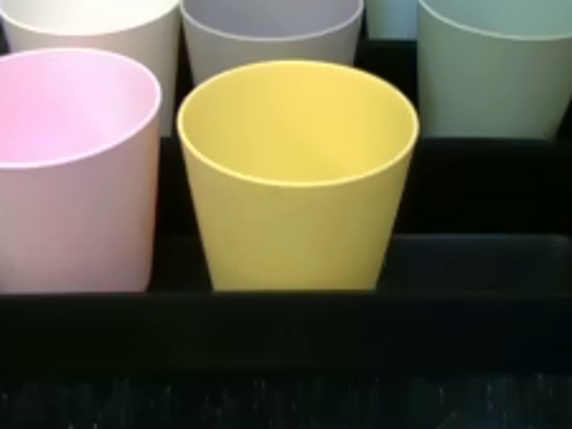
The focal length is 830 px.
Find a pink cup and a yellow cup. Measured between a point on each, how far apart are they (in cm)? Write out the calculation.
Pink cup: at (39, 118), depth ≈ 29.1 cm
Yellow cup: at (298, 130), depth ≈ 29.7 cm
Gap across the image ≈ 9.2 cm
Depth gap = 29.7 − 29.1 = 0.6 cm
Straight-line distance = √(gap across the image² + depth gap²) = √(9.2² + 0.6²) = 9.2 cm
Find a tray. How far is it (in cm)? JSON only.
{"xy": [537, 267], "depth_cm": 33.6}
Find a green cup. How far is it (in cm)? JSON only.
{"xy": [532, 16], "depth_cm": 36.2}
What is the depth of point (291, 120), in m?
0.29
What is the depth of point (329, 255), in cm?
25.6
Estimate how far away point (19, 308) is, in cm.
26.0
